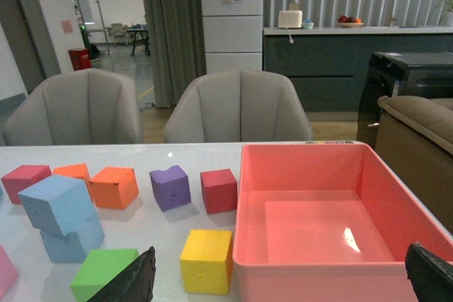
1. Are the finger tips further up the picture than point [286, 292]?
Yep.
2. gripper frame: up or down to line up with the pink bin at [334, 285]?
Down.
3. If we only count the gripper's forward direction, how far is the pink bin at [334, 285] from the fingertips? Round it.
0.16m forward.
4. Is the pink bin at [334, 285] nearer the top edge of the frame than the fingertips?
Nope.
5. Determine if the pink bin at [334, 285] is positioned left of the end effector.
nope
